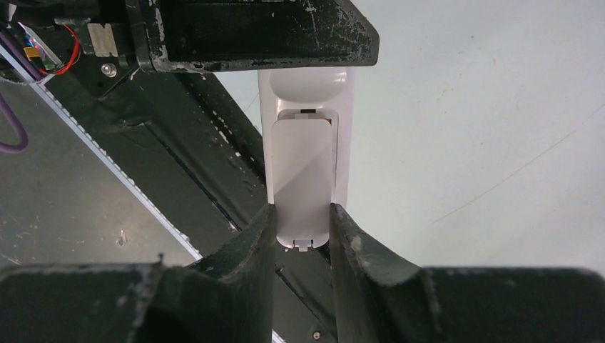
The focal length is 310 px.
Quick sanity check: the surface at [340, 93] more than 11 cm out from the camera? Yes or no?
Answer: yes
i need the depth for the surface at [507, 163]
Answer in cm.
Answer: 34.7 cm
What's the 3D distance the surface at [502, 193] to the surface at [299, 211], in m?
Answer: 0.313 m
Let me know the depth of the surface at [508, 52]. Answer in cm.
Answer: 31.4 cm
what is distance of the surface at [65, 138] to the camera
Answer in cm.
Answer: 33.4 cm
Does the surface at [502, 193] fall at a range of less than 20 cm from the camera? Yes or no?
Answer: no
